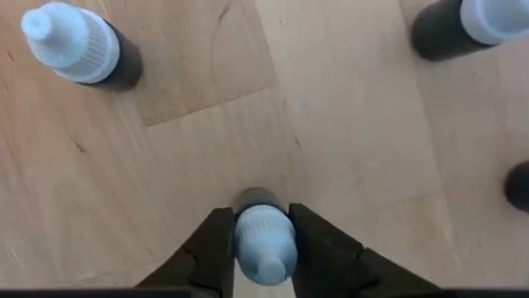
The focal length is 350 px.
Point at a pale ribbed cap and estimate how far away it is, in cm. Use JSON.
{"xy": [73, 43], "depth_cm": 7.3}
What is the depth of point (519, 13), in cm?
7.8
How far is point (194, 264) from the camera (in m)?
0.066
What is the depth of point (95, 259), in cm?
11.7
